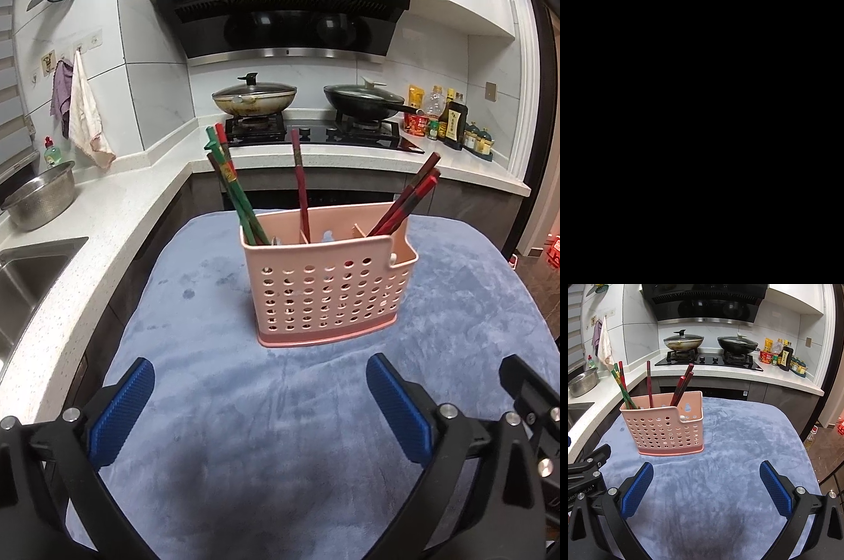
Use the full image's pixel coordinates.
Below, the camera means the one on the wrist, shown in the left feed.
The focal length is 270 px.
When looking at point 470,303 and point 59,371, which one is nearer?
point 59,371

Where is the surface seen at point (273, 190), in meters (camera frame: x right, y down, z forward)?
(-0.018, -0.278, 0.793)

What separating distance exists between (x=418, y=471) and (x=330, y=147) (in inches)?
32.15

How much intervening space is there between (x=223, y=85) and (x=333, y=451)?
1372mm

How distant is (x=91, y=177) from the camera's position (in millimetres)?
699

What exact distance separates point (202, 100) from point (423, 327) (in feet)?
4.308

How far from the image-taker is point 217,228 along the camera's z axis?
524 millimetres

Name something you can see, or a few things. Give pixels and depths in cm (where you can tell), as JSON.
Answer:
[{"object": "blue-grey cloth", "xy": [258, 430], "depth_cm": 23.7}, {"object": "pink perforated utensil holder", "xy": [327, 293], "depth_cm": 26.3}, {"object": "white counter", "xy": [94, 240], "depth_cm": 42.1}, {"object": "stove", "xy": [313, 129]}, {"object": "metal bowl", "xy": [42, 200], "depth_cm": 46.5}]

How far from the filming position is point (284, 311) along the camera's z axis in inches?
10.98

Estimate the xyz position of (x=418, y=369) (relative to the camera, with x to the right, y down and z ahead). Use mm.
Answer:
(169, 107, 275)

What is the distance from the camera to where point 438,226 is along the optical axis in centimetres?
50.5

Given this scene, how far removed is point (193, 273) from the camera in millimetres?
417

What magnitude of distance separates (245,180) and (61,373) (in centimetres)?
70.2

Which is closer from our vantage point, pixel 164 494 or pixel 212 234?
pixel 164 494

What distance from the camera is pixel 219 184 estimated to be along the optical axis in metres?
0.777

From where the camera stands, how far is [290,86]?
2.631 feet

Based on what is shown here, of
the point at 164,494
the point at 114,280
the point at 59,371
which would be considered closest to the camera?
the point at 164,494

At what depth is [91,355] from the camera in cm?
30.6
